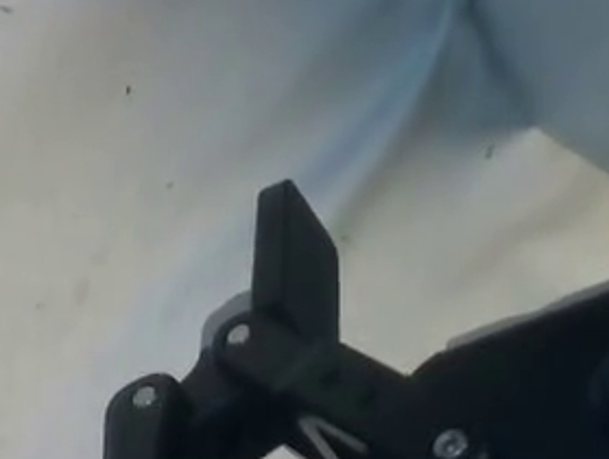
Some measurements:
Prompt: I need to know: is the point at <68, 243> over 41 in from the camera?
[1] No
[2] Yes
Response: [1] No

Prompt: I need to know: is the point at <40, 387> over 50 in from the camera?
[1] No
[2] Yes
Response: [1] No

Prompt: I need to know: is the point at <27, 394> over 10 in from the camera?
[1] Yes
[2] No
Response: [1] Yes

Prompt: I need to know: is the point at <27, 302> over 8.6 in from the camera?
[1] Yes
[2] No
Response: [1] Yes

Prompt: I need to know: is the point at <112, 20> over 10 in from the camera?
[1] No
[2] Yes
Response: [2] Yes

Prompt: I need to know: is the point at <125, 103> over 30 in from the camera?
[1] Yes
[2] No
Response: [2] No

